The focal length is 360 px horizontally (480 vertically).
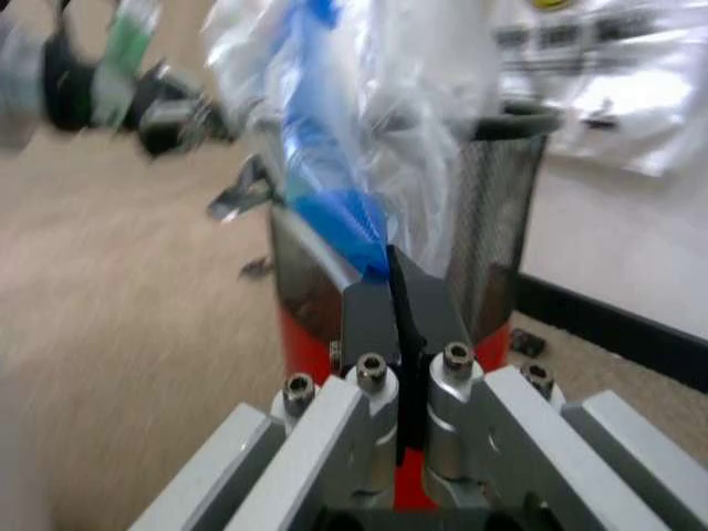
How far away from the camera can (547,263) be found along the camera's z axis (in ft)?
1.79

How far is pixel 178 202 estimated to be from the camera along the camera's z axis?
46.55 inches

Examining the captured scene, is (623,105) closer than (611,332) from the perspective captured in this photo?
Yes

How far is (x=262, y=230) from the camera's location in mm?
947

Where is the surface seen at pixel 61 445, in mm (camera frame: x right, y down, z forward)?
(-321, 146, 395)

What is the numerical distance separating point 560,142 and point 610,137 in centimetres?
6.2

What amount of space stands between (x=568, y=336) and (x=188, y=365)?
55.3 centimetres

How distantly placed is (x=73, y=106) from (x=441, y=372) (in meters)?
0.39

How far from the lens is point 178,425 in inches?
16.43

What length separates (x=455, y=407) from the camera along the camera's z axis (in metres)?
0.08

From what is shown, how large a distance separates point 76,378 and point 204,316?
0.18 m

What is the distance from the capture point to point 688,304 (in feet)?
1.40

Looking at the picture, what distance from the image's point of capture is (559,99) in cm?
45.2

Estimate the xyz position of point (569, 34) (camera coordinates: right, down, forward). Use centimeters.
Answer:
(26.4, -21.3, 43.1)

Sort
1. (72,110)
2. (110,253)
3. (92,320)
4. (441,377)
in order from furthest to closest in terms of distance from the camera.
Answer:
(110,253)
(92,320)
(72,110)
(441,377)

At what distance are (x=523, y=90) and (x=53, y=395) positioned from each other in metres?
0.70

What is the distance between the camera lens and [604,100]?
1.321ft

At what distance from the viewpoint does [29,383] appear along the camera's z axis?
48.1cm

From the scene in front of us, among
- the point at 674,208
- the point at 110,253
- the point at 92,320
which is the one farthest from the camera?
the point at 110,253

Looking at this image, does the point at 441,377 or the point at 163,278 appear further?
the point at 163,278

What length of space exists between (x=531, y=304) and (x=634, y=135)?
0.24 metres

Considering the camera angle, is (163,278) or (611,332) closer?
(611,332)

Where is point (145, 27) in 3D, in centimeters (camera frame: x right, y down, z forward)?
(-18.4, -16.2, 31.8)
